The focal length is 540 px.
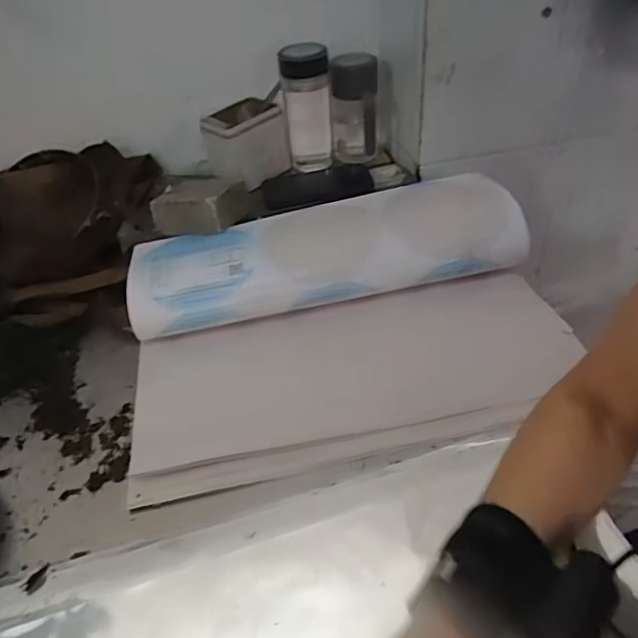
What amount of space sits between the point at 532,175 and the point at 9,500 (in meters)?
0.853

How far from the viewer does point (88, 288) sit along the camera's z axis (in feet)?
2.431

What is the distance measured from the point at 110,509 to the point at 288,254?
357 millimetres

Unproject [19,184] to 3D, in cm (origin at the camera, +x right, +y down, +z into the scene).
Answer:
(-40.4, -18.2, 72.9)

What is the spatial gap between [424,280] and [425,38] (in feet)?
1.086

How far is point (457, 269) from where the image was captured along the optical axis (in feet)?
2.236

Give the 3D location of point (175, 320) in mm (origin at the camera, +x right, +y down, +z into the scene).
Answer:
(-172, 2, 647)

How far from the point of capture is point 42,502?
51.3 cm

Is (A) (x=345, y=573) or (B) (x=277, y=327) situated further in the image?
(B) (x=277, y=327)

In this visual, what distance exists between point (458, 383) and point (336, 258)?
0.215 m

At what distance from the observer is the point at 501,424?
1.735 ft

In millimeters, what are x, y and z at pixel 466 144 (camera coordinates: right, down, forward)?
(225, -265, 822)

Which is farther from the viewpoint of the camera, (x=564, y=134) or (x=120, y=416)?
(x=564, y=134)

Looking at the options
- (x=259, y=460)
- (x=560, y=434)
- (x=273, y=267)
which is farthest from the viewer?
(x=273, y=267)

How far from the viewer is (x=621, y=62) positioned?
2.613ft

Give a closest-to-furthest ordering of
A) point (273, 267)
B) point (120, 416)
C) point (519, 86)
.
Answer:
point (120, 416) → point (273, 267) → point (519, 86)

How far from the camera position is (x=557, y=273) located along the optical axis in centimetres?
100.7

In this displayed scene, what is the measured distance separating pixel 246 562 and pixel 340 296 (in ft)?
1.149

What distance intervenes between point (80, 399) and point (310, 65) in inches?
22.81

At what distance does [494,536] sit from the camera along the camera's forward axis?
0.343m

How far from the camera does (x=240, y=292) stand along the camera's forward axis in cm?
65.4

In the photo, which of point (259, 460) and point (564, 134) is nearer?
point (259, 460)

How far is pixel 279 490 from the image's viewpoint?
50.3cm
